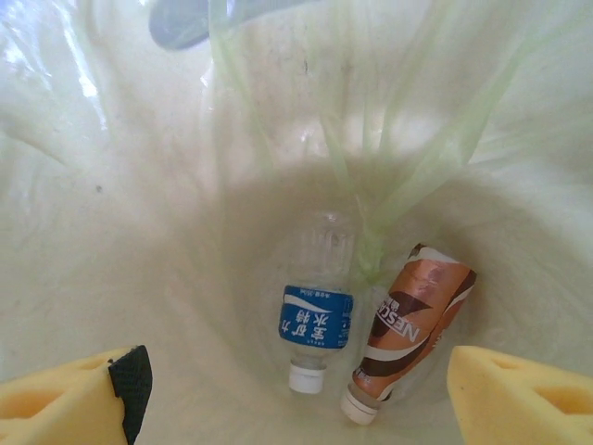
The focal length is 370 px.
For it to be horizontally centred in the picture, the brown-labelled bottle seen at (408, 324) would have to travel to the left.
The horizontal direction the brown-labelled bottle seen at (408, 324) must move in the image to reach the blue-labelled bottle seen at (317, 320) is left.
